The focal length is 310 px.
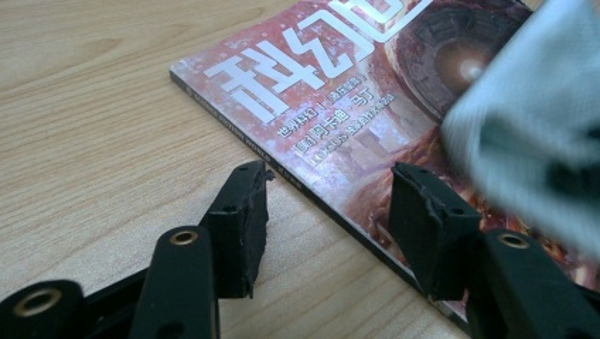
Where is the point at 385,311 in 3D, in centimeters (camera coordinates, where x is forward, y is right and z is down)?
(9.7, 2.7, 4.5)

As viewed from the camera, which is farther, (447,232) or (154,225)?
(154,225)

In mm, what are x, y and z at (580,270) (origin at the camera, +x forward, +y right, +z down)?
(104, 96, 34)

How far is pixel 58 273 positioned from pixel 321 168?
9.1 cm

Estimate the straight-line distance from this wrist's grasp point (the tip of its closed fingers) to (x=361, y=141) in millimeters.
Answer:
31

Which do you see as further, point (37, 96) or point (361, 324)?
point (37, 96)

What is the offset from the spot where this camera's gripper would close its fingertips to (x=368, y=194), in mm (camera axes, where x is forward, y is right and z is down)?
(4, 16, 2)

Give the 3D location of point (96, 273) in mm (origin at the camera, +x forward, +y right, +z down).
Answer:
(91, -61, 31)

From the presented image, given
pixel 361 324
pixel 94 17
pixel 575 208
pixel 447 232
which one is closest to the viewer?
pixel 447 232

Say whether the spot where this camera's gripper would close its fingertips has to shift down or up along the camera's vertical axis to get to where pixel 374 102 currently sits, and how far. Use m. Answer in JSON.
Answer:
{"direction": "up", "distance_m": 0.039}

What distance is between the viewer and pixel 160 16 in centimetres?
16.7

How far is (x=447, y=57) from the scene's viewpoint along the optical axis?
0.166 metres

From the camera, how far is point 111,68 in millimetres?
139

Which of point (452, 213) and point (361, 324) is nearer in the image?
point (452, 213)

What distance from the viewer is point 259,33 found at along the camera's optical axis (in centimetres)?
15.8

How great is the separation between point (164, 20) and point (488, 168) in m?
0.175

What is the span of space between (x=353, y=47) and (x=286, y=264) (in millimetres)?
117

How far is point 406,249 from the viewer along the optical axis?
0.084 m

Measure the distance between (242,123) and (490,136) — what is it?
10.3 cm

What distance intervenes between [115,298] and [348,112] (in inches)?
4.33

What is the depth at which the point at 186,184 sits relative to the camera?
4.41 inches

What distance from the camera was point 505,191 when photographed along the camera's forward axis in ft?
0.393

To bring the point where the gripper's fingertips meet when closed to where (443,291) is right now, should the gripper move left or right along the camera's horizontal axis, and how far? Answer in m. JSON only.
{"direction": "right", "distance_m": 0.024}

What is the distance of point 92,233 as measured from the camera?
3.82 inches

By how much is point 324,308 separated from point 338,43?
0.129 metres

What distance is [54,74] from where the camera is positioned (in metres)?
0.132

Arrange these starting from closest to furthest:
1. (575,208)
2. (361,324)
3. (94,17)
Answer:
(361,324), (575,208), (94,17)
